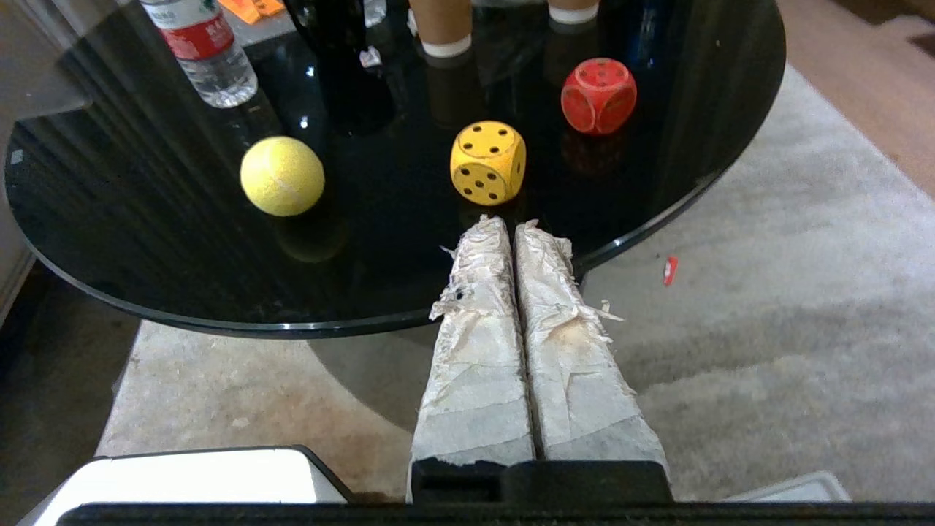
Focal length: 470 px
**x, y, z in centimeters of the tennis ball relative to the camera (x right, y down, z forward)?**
(-14.4, -6.9, 35.9)

